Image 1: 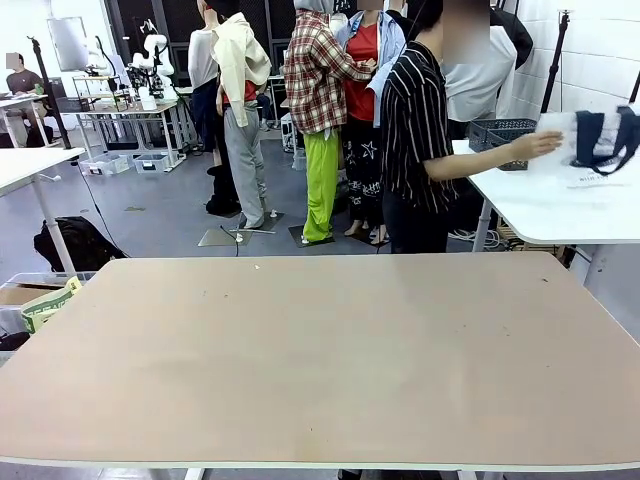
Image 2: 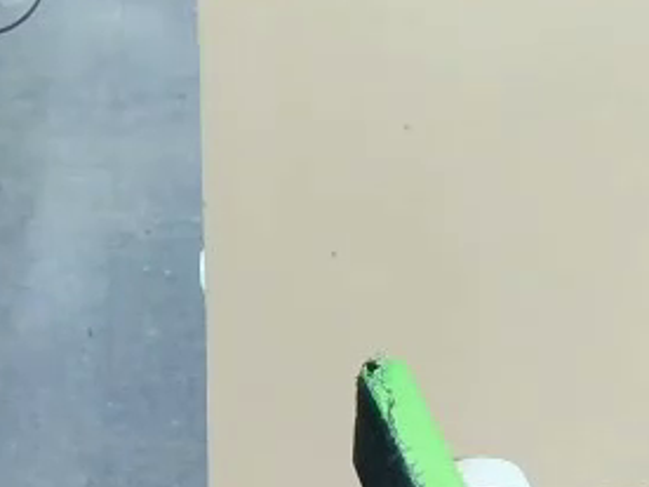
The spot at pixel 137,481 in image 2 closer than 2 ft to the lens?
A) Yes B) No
B
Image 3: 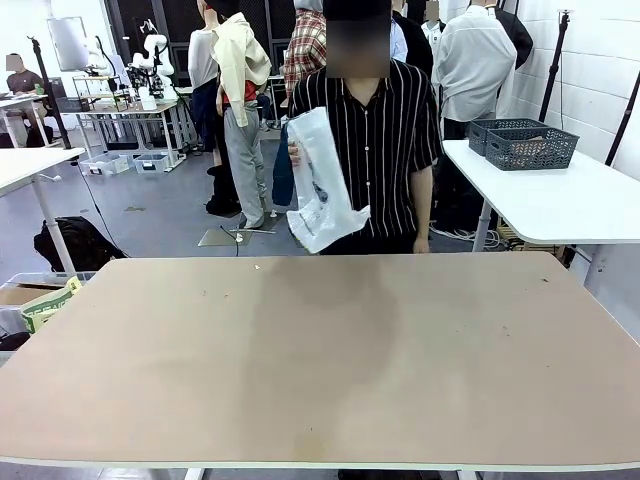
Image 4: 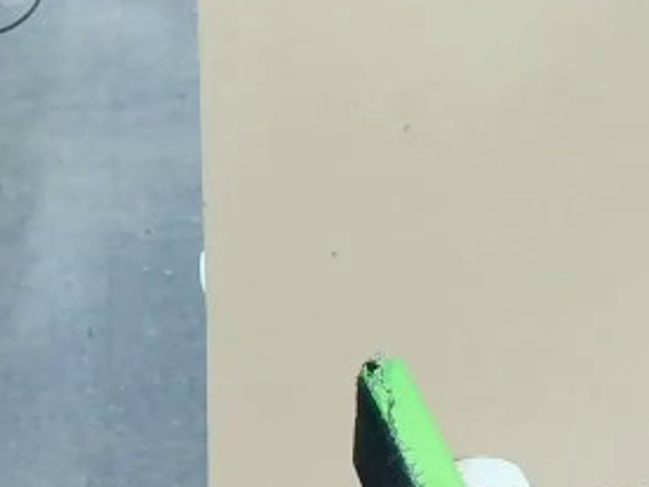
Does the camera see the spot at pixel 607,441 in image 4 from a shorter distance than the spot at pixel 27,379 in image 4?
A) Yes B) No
A
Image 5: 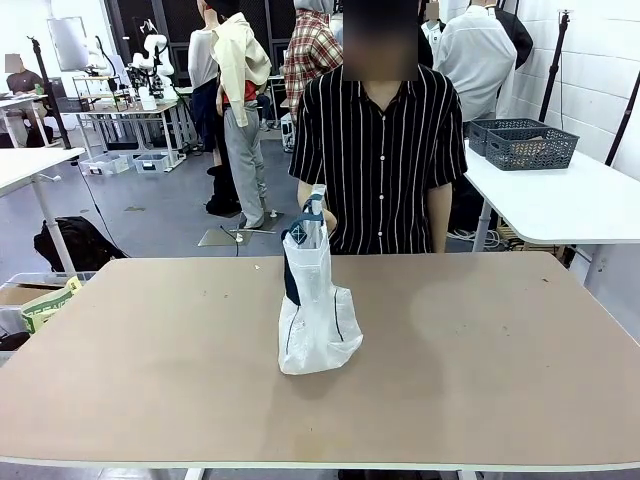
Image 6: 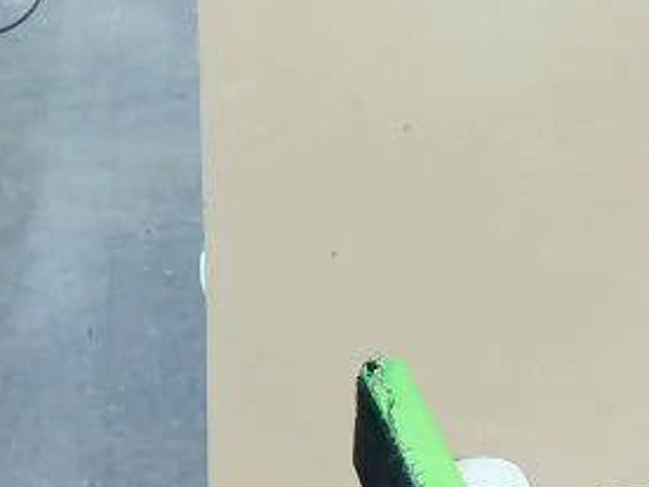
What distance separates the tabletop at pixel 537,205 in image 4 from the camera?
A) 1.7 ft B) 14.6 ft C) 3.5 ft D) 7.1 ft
A
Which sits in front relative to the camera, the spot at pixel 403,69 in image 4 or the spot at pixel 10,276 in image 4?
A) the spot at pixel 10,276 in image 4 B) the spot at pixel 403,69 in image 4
B
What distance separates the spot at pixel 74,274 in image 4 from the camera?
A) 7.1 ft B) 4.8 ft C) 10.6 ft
B
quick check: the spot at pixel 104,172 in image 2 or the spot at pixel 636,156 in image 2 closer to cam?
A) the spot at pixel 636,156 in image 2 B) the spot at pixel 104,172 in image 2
A
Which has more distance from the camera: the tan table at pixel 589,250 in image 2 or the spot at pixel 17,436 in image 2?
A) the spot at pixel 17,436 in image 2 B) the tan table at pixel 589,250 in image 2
A
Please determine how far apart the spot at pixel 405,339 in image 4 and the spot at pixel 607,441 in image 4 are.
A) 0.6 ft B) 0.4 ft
B
